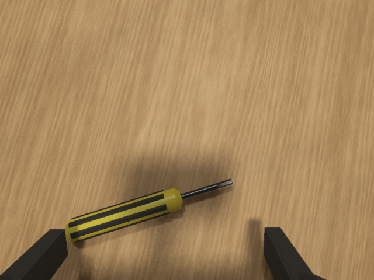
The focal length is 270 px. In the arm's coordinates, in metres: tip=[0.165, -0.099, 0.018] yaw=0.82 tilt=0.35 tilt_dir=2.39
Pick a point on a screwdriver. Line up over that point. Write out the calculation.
Screwdriver: at (131, 212)
Spot straight below the gripper: (169, 229)
Gap right in the picture ≈ -0.023 m
Gap up in the picture ≈ 0.013 m
Picture right, in the arm's axes = (cos(yaw), sin(yaw)) = (cos(0.82), sin(0.82)) = (0.682, 0.731)
Picture up, in the arm's axes = (-sin(yaw), cos(yaw)) = (-0.731, 0.682)
Move = gap right × picture right + gap up × picture up = -0.023 × (0.682, 0.731) + 0.013 × (-0.731, 0.682) = (-0.025, -0.008) m
Target = tip + move = (0.165, -0.099) + (-0.025, -0.008) = (0.140, -0.107) m
Distance to move = √((-0.025)² + (-0.008)²) = 0.026 m
Lined up before the move (within 0.02 m)? 0.026 ≥ 0.02, so no
